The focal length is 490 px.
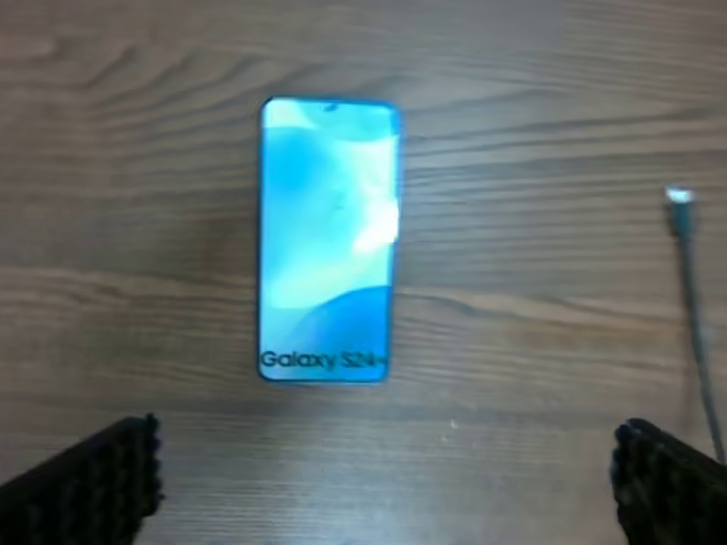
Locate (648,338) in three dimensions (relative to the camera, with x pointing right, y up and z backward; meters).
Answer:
(0.178, -0.041, -0.303)

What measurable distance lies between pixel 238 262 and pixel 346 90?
0.370 ft

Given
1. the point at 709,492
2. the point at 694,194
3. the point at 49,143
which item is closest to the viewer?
the point at 709,492

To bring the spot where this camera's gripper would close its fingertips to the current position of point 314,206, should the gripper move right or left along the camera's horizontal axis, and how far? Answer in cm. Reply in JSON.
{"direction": "left", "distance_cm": 2.7}

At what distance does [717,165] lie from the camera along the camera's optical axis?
29.3 cm

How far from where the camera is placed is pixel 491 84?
0.906 ft

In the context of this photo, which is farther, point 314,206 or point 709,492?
point 314,206

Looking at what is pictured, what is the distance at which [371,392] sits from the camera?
0.962 ft

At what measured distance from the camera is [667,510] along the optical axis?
81 mm

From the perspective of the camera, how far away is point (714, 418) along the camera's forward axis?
12.37 inches

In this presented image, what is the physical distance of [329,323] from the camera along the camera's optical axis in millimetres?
278

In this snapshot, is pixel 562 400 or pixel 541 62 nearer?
pixel 541 62

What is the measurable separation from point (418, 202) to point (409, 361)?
3.68 inches

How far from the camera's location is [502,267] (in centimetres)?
28.9

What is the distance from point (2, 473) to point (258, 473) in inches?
5.73

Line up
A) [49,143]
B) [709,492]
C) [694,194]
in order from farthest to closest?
[694,194] → [49,143] → [709,492]

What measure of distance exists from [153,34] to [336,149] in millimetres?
114

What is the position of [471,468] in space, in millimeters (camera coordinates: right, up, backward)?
(67, -122, -304)

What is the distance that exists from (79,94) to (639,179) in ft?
1.047

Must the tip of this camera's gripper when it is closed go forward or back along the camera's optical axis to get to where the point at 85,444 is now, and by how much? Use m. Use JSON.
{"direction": "back", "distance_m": 0.018}

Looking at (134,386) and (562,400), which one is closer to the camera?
(134,386)

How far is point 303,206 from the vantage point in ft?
0.881

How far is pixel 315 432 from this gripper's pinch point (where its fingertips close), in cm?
21.0

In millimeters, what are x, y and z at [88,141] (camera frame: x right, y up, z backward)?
(-147, 70, -264)

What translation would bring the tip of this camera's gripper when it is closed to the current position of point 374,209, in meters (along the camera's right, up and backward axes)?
(0.006, 0.068, -0.176)

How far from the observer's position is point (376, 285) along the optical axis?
0.277 m

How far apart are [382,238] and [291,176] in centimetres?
6.0
